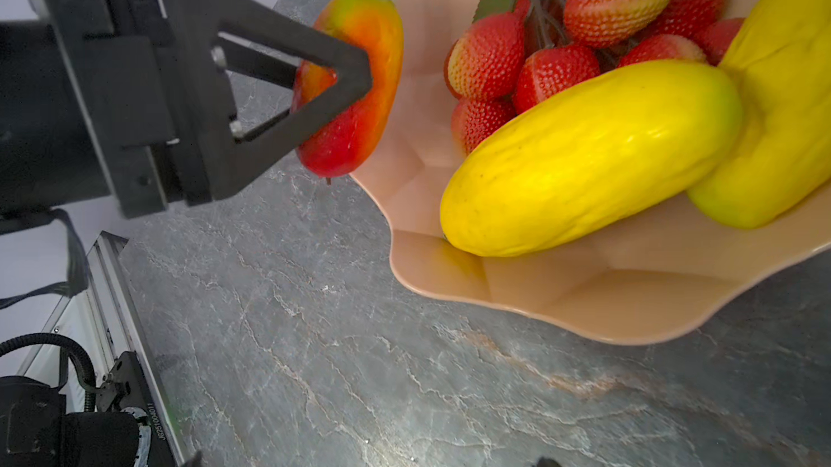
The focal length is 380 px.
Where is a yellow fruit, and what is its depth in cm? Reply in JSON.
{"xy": [618, 142], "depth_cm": 12.7}
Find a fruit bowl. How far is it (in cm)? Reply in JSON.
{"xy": [633, 284], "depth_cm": 16.0}
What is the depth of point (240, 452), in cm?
30.9
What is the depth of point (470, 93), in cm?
19.7
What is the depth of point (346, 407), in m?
0.267
